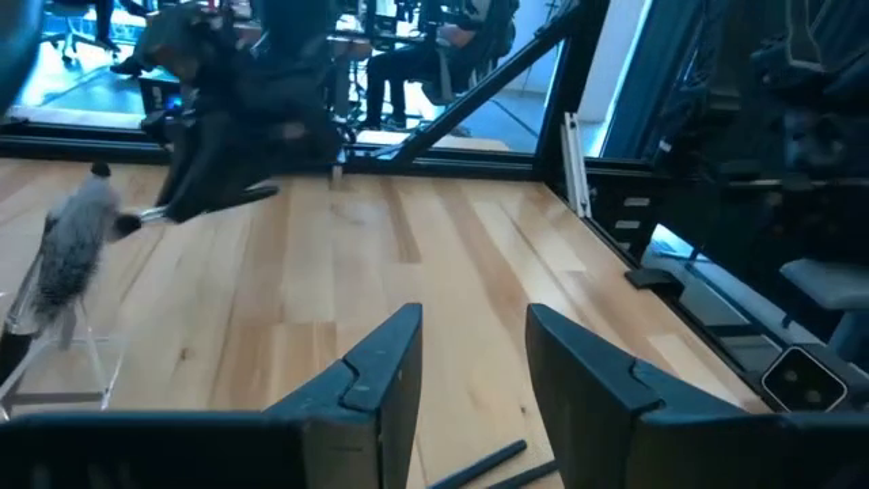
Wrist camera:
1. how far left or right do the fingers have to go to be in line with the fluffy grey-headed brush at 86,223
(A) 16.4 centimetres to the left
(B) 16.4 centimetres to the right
A
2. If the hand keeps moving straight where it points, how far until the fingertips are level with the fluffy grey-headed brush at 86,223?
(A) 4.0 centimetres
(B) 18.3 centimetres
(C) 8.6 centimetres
C
